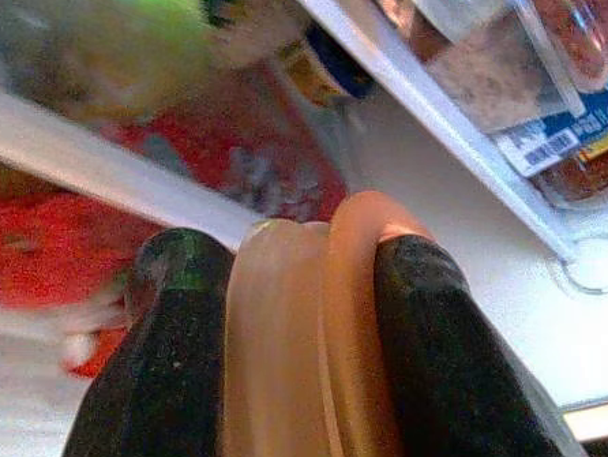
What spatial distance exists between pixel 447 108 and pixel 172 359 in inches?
9.61

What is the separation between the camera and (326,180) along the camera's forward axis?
22.05 inches

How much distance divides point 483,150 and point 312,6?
15.8cm

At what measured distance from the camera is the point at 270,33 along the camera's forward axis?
49.9cm

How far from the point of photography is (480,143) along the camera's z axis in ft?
1.034

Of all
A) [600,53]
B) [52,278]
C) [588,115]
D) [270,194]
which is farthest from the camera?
[270,194]

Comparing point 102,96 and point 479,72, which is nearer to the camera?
point 479,72

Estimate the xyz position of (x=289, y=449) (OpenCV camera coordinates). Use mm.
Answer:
(-2, 27, 69)

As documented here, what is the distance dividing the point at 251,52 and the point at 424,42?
282mm

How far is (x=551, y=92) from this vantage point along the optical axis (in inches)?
11.56

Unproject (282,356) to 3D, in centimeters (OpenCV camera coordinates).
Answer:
(-0.3, 1.8, 7.6)

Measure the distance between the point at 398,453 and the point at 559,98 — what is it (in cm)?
28.2

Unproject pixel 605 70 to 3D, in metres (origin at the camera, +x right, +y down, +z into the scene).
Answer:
(0.143, -0.075, 0.276)

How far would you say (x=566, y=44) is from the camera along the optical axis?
0.828 ft

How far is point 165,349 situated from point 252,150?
0.459m

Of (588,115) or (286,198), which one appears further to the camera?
(286,198)

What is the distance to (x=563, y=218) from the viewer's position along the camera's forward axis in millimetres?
449

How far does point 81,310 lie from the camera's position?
440 mm

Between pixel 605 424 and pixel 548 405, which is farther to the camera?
pixel 605 424

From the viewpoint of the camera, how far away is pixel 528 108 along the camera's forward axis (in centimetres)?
30.5

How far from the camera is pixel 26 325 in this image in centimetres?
42.8

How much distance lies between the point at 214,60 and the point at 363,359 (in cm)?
46.2

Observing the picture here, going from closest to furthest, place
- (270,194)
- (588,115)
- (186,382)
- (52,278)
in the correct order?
(186,382)
(588,115)
(52,278)
(270,194)
